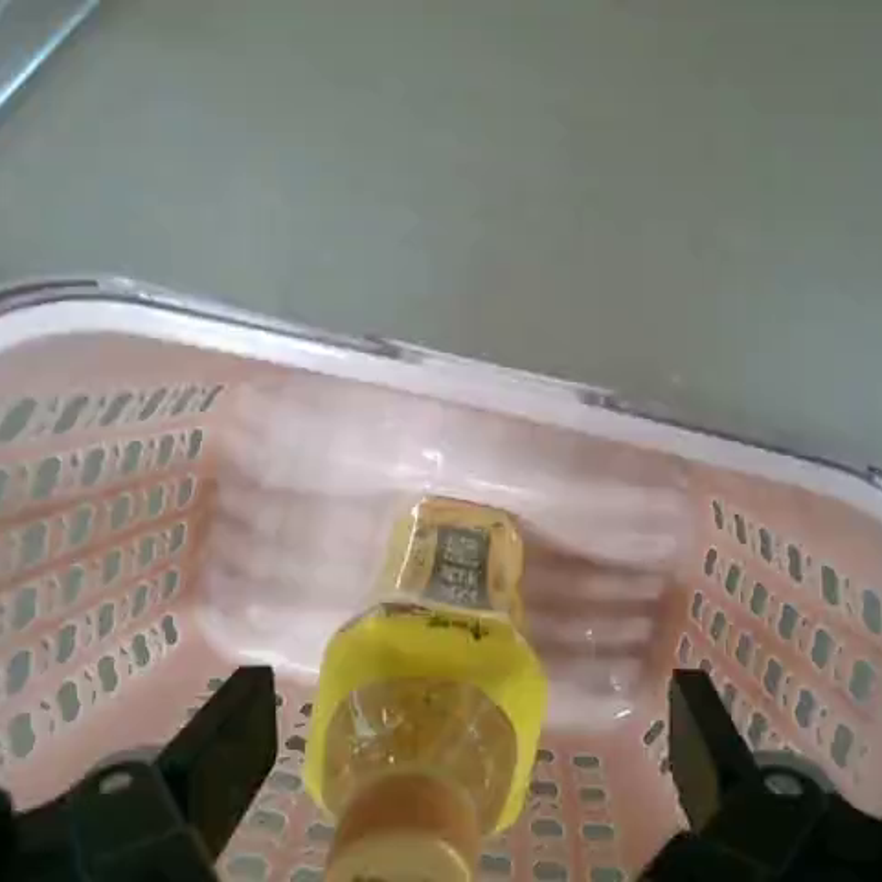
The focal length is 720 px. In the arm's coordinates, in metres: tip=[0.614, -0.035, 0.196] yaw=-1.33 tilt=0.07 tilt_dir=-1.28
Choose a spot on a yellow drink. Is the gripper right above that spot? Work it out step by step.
Yellow drink: pixel (421, 706)
Spot straight below the gripper: (476, 625)
Gap right in the picture ≈ -0.013 m
Gap up in the picture ≈ -0.009 m
Picture right, in the arm's axes = (cos(yaw), sin(yaw)) = (cos(-1.33), sin(-1.33)) = (0.238, -0.971)
Picture up, in the arm's axes = (-sin(yaw), cos(yaw)) = (0.971, 0.238)
Move = gap right × picture right + gap up × picture up = -0.013 × (0.238, -0.971) + (-0.009) × (0.971, 0.238) = (-0.012, 0.010) m
Goal = tip + move = (0.614, -0.035) + (-0.012, 0.010) = (0.602, -0.025) m
Distance to move = √((-0.012)² + 0.010²) = 0.016 m
Lined up (within 0.02 m)? 0.016 < 0.02, so yes
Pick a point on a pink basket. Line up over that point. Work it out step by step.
Pink basket: pixel (803, 607)
Spot straight below the gripper: (476, 625)
Gap right in the picture ≈ 0.116 m
Gap up in the picture ≈ -0.016 m (measured in the arm's xy plane; from this camera angle, the point appears above the landing spot)
Picture right, in the arm's axes = (cos(yaw), sin(yaw)) = (cos(-1.33), sin(-1.33)) = (0.238, -0.971)
Picture up, in the arm's axes = (-sin(yaw), cos(yaw)) = (0.971, 0.238)
Move = gap right × picture right + gap up × picture up = 0.116 × (0.238, -0.971) + (-0.016) × (0.971, 0.238) = (0.012, -0.116) m
Goal = tip + move = (0.614, -0.035) + (0.012, -0.116) = (0.626, -0.151) m
Distance to move = √(0.012² + (-0.116)²) = 0.117 m
Lined up before moving (within 0.02 m)? 0.117 ≥ 0.02, so no
